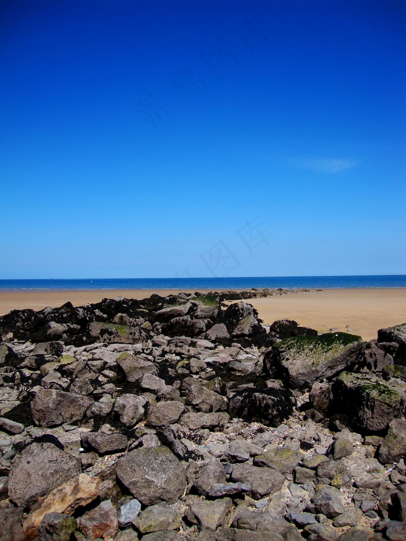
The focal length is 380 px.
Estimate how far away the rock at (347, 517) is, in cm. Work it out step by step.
Edge pixels: (333, 518), (361, 518)
Actual size ≈ 26.6 cm
Size in the image = 361 - 333 = 28 px
Depth = focal length · actual size / size in the image = 380 · 26.6 / 28 = 361.0 cm
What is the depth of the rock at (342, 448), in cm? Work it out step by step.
Edge pixels: (340, 437), (340, 459)
Actual size ≈ 27.0 cm
Size in the image = 459 - 437 = 22 px
Depth = focal length · actual size / size in the image = 380 · 27.0 / 22 = 466.4 cm
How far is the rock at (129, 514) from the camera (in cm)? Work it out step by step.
Edge pixels: (118, 524), (140, 503)
Actual size ≈ 30.2 cm
Size in the image = √((140 - 118)² + (524 - 503)²) = 30 px
Depth = focal length · actual size / size in the image = 380 · 30.2 / 30 = 382.5 cm
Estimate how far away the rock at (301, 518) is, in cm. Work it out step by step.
Edge pixels: (285, 517), (317, 521)
Actual size ≈ 30.3 cm
Size in the image = √((317 - 285)² + (521 - 517)²) = 32 px
Depth = focal length · actual size / size in the image = 380 · 30.3 / 32 = 359.8 cm
